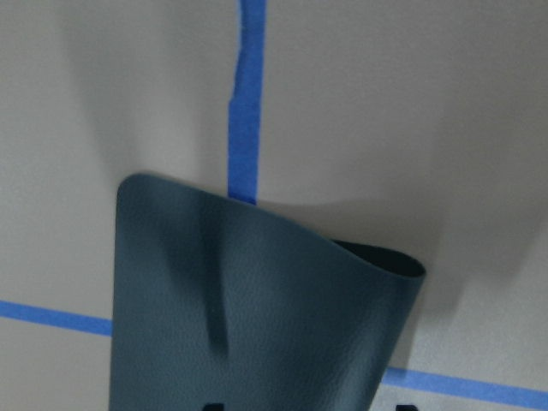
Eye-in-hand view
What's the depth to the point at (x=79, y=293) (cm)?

Roughly 16.7 centimetres.

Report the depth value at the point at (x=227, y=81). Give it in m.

Depth: 0.117 metres.

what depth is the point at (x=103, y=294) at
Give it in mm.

That's 165 millimetres.

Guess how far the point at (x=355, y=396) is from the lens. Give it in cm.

Roughly 14.3 centimetres.

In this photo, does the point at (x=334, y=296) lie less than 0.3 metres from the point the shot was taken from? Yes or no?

yes

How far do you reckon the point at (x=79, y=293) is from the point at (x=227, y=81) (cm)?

The distance is about 11.2 centimetres.

